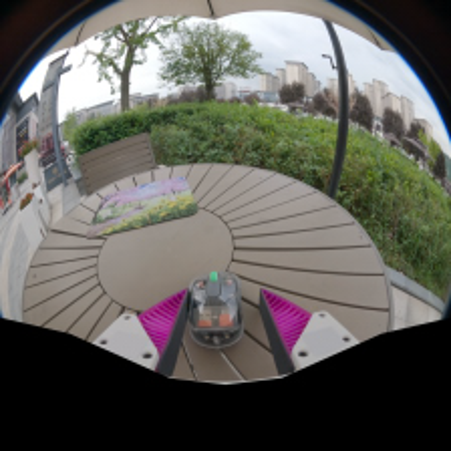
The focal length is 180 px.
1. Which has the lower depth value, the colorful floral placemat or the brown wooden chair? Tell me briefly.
That would be the colorful floral placemat.
